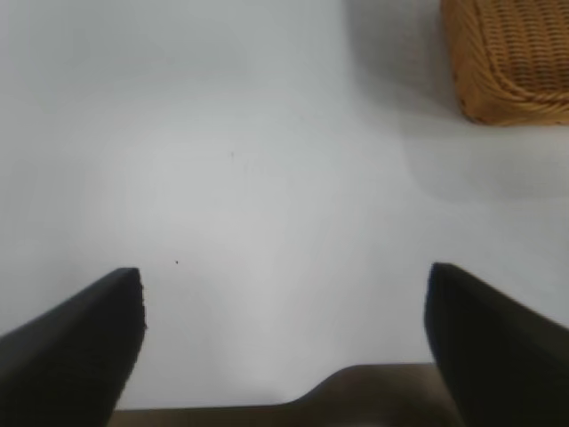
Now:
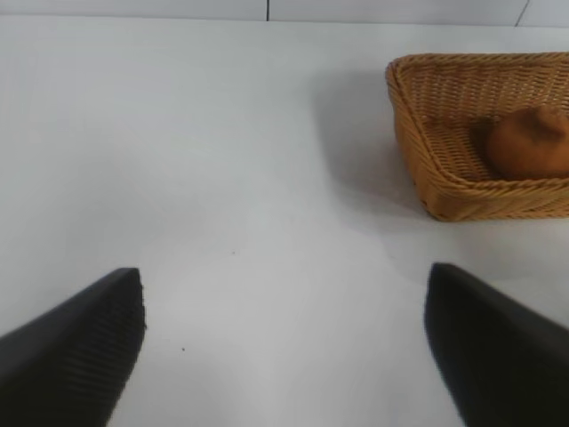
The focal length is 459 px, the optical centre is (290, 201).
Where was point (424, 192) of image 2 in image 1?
[465, 92]
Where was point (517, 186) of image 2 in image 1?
out of view
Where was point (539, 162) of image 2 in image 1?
out of view
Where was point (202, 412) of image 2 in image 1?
[201, 326]
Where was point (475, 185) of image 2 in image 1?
[535, 97]
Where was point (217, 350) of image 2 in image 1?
[217, 263]
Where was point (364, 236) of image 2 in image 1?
[386, 137]
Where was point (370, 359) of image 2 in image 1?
[379, 279]
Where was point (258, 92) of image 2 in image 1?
out of view
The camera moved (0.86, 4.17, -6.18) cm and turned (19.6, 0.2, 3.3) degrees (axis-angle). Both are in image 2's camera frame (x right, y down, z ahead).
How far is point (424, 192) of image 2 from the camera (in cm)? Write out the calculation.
Same point in image 1: (465, 92)
Lens distortion: small
Without the rotation = (465, 92) rotated by (-19.6, -0.2, -3.3) degrees = (457, 242)
Shift in y = 242 - 192 = 50 px
Pixels from centre = 242 - 201 = 41 px
Depth = (focal length * move down - pixels from centre * move ahead) / shift = (459 * 4.17 - 41 * (-6.18)) / 50 = (1914.03 - (-253.38)) / 50 = 2167.41 / 50 = 43.3 cm
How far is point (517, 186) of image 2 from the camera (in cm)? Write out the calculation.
Same point in image 1: out of view, so can't triangulate
Depth by eye: about 37.5 cm
